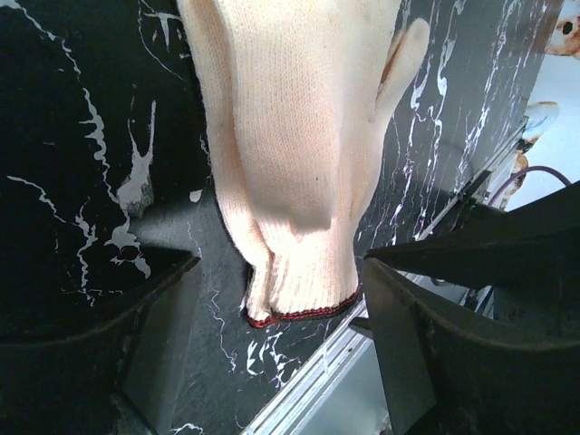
In camera coordinates, the surface at 50,294 has a depth of 0.11 meters.
From where the picture was taken, the cuff at 283,313 is about 0.19 meters away.
From the lens, the surface at 565,256 is about 0.15 meters away.
Between the surface at 342,336 and the surface at 565,318, the one more in the foreground is the surface at 565,318.
